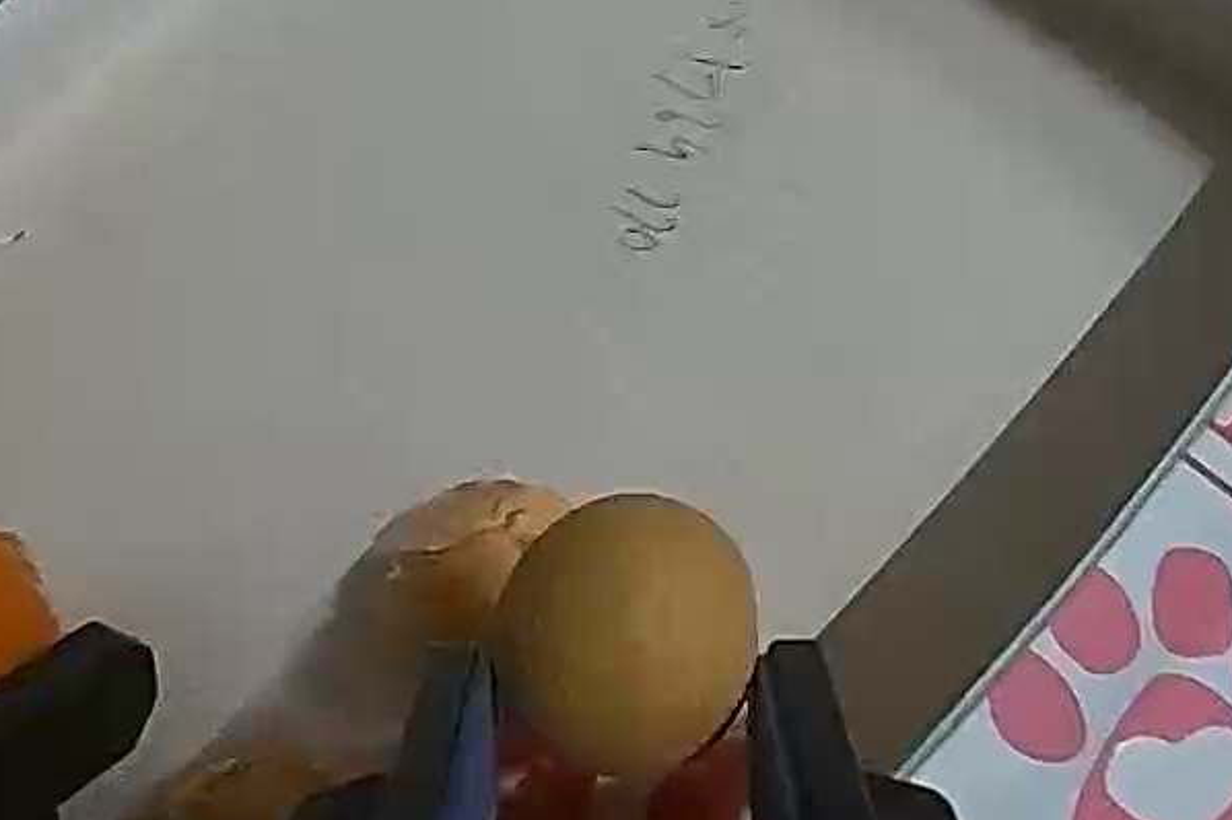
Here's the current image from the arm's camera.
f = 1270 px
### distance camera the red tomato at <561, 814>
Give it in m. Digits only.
0.147

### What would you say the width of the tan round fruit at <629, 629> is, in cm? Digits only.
2.5

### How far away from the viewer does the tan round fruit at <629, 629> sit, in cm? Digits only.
11.1

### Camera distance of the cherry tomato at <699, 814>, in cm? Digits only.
14.3

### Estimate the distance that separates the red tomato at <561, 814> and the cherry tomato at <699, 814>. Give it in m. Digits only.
0.017

